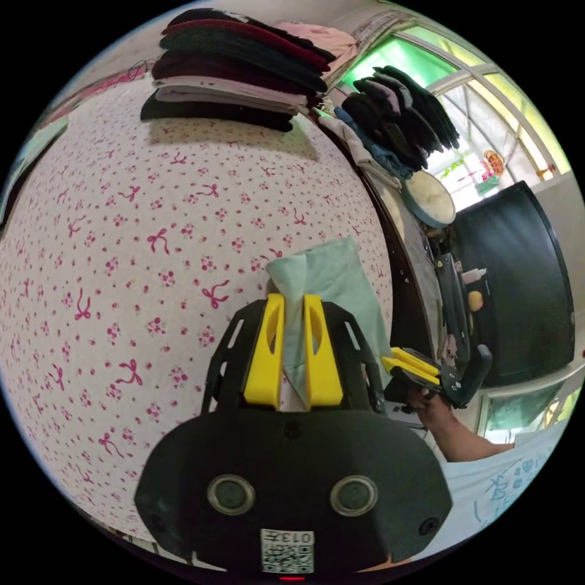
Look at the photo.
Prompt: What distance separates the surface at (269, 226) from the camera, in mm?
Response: Close to 249 mm.

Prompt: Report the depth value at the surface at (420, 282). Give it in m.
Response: 0.49 m or so.

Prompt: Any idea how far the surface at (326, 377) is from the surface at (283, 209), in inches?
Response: Best guess: 11 in.

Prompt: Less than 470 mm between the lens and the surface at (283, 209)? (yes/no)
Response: yes

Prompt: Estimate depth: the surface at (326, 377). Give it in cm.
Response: The camera is 7 cm from the surface at (326, 377).

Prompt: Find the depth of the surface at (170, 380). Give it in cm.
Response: Around 14 cm.

